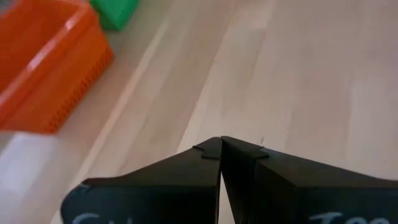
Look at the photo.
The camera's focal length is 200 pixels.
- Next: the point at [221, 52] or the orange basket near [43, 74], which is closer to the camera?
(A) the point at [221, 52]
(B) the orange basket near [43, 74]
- (B)
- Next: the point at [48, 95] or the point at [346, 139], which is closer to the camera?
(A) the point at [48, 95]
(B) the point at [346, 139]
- (B)
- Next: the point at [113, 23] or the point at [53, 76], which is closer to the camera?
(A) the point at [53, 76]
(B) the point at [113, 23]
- (A)
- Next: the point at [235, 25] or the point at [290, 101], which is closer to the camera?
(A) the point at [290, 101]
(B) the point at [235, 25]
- (A)
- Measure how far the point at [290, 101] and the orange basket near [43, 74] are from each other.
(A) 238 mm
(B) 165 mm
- (A)
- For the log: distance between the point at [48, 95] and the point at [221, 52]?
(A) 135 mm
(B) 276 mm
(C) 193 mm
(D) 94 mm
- (C)
